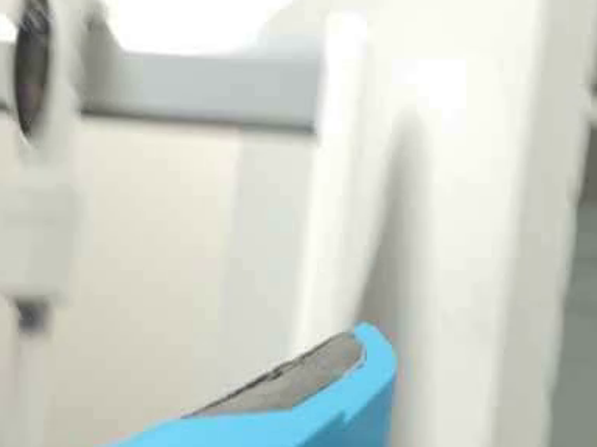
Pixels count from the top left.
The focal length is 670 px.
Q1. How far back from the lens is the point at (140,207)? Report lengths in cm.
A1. Maybe 117.9 cm.

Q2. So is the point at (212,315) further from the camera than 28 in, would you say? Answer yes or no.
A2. yes

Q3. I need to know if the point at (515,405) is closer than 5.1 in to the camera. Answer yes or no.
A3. no

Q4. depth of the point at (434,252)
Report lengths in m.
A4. Somewhere near 0.339 m.

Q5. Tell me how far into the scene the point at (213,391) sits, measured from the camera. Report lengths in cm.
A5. 58.7 cm from the camera.

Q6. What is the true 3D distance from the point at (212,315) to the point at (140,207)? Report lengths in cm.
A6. About 22.9 cm.

